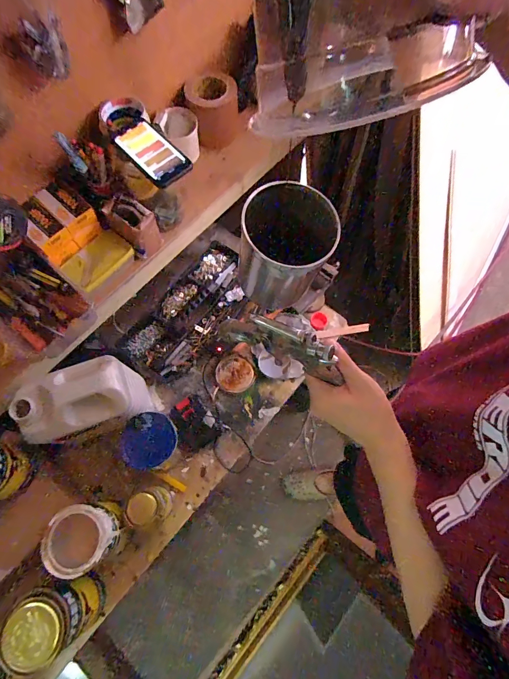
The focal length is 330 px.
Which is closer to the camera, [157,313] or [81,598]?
[81,598]

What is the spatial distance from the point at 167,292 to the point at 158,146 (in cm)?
30.4

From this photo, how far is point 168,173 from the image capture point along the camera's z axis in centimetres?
57.0

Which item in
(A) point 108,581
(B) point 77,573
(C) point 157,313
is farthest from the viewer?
(C) point 157,313

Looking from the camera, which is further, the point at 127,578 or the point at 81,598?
the point at 127,578

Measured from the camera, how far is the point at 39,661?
17.66 inches

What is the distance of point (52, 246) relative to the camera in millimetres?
618

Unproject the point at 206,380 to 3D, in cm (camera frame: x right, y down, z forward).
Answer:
(-11.1, 9.5, 74.5)

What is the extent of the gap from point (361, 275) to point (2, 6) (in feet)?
2.537

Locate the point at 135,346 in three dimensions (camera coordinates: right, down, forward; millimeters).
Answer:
(-277, 18, 760)

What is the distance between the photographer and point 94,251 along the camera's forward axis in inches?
25.58

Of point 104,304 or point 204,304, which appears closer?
point 104,304

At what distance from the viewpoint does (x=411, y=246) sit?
2.684 feet

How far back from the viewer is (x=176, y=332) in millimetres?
774

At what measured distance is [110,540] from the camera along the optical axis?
1.767 ft

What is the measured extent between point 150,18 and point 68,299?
506 mm

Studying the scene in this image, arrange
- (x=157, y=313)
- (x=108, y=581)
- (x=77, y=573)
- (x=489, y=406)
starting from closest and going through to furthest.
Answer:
(x=489, y=406) < (x=77, y=573) < (x=108, y=581) < (x=157, y=313)

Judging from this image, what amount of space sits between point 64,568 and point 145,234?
0.617 m

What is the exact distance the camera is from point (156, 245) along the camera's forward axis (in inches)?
28.12

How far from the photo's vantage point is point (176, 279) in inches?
32.16

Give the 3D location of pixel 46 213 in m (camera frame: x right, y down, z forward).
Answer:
(-0.393, -0.234, 0.636)

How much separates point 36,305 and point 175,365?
0.286 meters

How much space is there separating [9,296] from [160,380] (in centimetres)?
32.7
